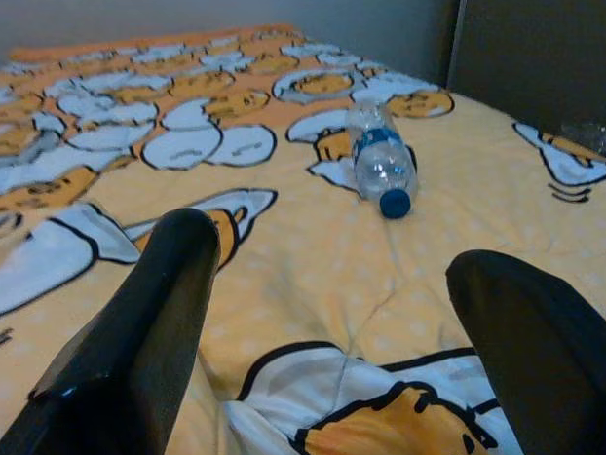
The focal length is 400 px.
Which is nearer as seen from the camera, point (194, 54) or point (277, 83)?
point (277, 83)

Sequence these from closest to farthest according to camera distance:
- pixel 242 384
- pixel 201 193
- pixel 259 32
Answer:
1. pixel 242 384
2. pixel 201 193
3. pixel 259 32

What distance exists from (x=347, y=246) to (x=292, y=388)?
0.15 metres

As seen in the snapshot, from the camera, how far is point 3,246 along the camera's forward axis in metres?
0.34

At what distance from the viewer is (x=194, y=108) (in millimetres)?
696

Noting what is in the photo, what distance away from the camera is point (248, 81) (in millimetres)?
806

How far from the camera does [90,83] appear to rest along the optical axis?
2.842 ft

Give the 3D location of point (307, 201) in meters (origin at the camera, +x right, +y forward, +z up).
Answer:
(0.005, 0.427, 0.028)

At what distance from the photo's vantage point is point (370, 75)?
784mm

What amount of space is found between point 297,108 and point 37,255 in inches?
17.81

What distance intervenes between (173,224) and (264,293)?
0.23m

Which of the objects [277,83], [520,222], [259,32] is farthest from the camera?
[259,32]

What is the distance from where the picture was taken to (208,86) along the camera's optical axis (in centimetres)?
80.2

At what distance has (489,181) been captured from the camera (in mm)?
437

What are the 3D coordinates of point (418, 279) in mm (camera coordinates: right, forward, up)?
(97, 333, -44)

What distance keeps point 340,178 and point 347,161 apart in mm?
43

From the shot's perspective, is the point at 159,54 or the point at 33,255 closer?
the point at 33,255

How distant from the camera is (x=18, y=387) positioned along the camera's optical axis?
0.751ft

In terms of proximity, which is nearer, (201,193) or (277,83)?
(201,193)

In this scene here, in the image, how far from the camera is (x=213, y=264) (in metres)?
0.10

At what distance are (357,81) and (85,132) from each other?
483mm

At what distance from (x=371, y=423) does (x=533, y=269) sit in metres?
0.19

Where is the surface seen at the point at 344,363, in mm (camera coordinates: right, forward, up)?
(27, 259, -89)
